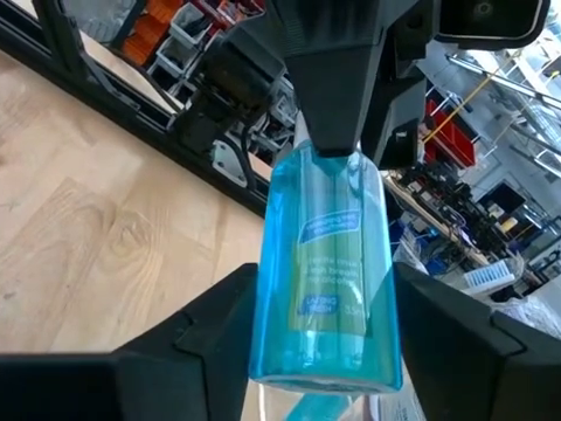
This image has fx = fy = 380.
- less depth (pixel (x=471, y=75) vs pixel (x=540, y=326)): pixel (x=540, y=326)
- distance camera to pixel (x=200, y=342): 6 centimetres
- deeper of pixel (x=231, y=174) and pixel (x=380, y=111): pixel (x=231, y=174)
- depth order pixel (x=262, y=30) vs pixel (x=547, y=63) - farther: pixel (x=547, y=63)
